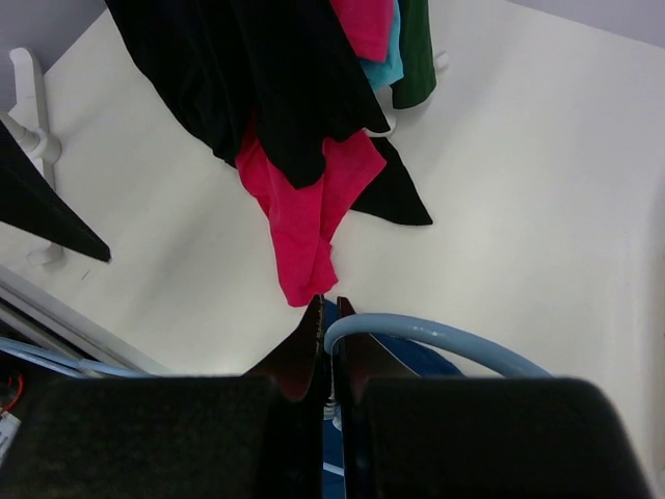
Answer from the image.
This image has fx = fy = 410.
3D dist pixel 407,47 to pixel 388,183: 15.8 centimetres
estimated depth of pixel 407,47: 41.2 centimetres
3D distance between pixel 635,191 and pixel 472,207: 20.4 centimetres
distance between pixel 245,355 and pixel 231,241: 14.2 centimetres
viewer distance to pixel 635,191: 50.1 centimetres
